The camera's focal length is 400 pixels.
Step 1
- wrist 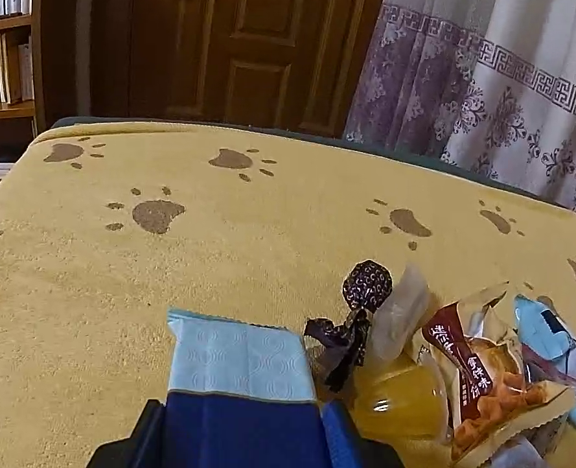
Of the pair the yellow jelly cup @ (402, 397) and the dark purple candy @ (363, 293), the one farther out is the dark purple candy.
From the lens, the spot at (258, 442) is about 0.105 metres away.
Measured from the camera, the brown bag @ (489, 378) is 0.159 metres away.
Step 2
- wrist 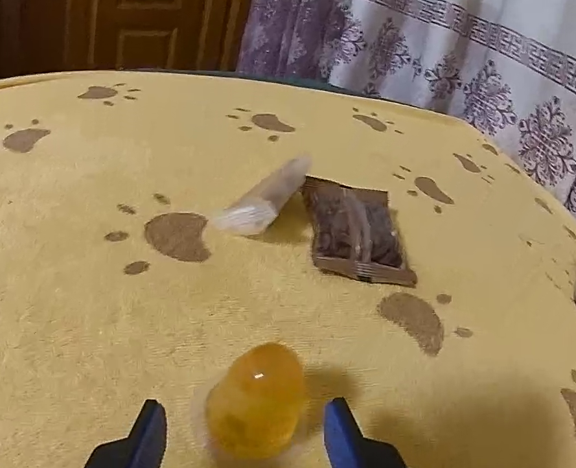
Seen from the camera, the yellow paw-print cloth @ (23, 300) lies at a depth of 0.156 metres.
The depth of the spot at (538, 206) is 0.450 metres.
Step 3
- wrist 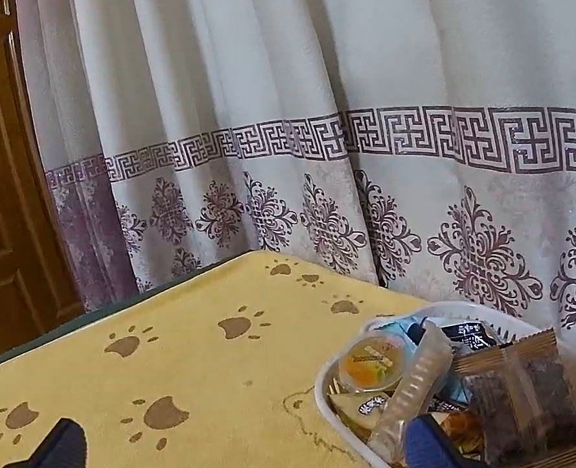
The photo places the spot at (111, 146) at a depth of 0.687 metres.
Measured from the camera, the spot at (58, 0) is 0.701 metres away.
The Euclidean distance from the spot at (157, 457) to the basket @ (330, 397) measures 0.153 metres.
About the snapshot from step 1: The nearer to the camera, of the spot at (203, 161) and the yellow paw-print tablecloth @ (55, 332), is the yellow paw-print tablecloth @ (55, 332).
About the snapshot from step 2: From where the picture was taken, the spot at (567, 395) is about 0.206 metres away.
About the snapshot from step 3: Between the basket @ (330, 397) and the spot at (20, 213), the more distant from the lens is the spot at (20, 213).
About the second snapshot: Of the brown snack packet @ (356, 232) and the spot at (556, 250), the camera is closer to the brown snack packet @ (356, 232).
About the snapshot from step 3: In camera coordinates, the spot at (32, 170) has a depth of 1.038 metres.
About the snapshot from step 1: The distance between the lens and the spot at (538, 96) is 0.626 metres.
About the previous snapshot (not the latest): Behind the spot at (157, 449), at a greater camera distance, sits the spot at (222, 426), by 0.033 metres.
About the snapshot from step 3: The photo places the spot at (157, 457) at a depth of 0.262 metres.
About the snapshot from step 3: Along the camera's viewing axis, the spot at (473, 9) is 0.242 metres out.
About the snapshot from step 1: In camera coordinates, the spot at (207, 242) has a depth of 0.281 metres.
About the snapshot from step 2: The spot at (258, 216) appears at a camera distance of 0.222 metres.
